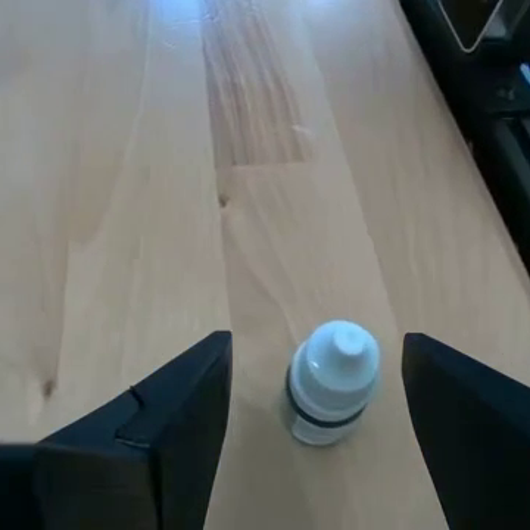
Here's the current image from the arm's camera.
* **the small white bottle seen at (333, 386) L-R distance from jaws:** 2 mm right
